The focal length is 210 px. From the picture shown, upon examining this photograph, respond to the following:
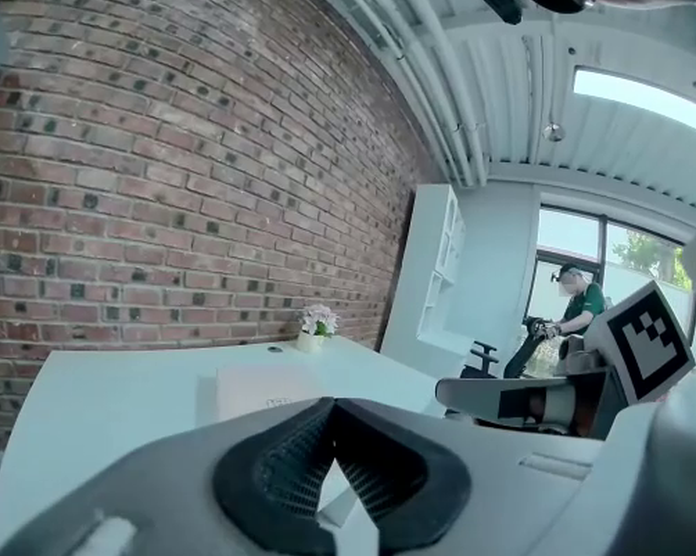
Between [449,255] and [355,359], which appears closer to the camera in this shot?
[355,359]

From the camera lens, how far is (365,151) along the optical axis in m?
1.104

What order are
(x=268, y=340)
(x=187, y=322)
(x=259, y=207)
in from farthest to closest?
(x=268, y=340) → (x=259, y=207) → (x=187, y=322)

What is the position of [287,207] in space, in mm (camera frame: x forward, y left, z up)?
(788, 233, 282)

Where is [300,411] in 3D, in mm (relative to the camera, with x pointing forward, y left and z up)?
(86, 22, -63)

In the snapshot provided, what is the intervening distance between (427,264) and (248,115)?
1.339 metres

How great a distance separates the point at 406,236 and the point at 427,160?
856mm

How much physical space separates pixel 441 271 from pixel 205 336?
157.8cm

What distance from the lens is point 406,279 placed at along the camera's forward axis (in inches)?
60.14

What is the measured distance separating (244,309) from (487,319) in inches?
99.54

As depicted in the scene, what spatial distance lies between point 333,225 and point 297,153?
0.367 meters

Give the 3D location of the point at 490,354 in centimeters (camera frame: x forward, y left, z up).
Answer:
(210.6, -166.7, -84.6)

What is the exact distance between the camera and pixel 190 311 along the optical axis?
1.814 ft

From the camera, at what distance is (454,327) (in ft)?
7.785

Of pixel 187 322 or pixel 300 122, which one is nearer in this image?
pixel 187 322

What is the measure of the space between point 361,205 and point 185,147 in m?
0.880

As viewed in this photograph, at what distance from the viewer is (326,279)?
1040 mm

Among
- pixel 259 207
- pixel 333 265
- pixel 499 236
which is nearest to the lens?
pixel 259 207

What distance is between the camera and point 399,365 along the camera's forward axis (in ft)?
2.913

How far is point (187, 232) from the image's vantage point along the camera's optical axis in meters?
0.517

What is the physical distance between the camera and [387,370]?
801 mm

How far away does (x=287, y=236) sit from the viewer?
0.813 m
